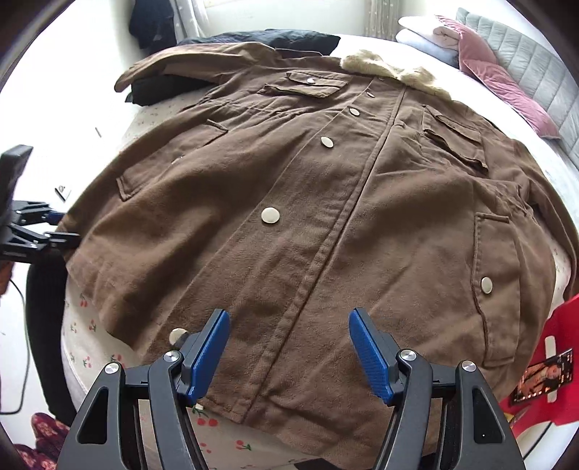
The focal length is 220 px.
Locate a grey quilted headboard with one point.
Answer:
(536, 69)

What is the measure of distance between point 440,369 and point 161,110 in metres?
0.532

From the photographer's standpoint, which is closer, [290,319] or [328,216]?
[290,319]

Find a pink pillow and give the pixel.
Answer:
(496,72)

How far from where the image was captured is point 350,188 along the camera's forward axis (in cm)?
19.0

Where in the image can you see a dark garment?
(261, 38)

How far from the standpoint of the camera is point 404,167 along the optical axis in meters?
0.203

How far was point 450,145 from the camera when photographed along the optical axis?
9.38 inches

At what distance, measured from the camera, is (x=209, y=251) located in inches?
6.67

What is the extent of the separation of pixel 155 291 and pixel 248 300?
75 millimetres

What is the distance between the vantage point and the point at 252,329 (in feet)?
0.467

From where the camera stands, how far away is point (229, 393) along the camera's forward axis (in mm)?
123

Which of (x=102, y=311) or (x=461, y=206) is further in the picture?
(x=461, y=206)

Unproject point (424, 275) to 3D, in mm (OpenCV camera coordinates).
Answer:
(107, 19, 155)

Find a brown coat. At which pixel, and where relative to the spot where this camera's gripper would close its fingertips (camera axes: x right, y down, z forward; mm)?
[308,203], offset (15, -78, 57)

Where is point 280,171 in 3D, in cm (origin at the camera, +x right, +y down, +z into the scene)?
(-0.9, -7.4, 20.0)

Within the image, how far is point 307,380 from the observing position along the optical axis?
0.125 meters

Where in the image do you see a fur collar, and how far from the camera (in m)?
(394, 74), 0.335 m

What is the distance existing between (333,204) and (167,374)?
0.168 meters

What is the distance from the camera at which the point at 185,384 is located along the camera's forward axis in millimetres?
62

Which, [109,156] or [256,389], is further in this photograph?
[109,156]

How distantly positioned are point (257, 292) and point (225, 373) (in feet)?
0.202
